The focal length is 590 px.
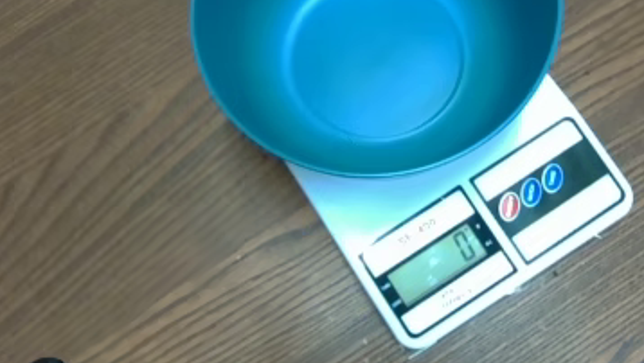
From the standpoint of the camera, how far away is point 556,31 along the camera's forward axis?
0.792 feet

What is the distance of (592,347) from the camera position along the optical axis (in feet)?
1.00

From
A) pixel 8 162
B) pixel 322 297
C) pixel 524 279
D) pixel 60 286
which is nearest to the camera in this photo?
pixel 524 279

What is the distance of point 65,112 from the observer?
0.39 meters

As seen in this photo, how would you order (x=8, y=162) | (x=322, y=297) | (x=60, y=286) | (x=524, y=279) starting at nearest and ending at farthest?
(x=524, y=279)
(x=322, y=297)
(x=60, y=286)
(x=8, y=162)

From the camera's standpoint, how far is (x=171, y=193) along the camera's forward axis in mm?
362

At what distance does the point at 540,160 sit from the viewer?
1.032 feet

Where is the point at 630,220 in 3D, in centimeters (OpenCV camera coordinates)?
(17.4, 2.2, 31.8)

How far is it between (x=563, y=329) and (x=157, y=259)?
0.772 ft

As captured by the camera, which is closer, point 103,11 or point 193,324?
point 193,324

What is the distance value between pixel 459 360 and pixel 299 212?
12.3cm

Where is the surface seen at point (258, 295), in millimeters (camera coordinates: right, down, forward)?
(-36, 66, 338)

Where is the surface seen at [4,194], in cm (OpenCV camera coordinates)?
(-19.8, 0.9, 37.8)

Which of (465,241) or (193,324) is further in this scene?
(193,324)

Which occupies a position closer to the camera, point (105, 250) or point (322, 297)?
point (322, 297)

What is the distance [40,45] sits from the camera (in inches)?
15.83

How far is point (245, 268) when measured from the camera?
1.127 feet

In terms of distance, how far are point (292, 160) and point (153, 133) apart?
0.507 ft

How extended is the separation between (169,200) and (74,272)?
7.0 centimetres

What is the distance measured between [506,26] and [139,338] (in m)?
0.27

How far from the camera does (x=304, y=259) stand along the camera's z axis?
34.0 cm

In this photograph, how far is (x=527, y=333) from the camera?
1.022ft
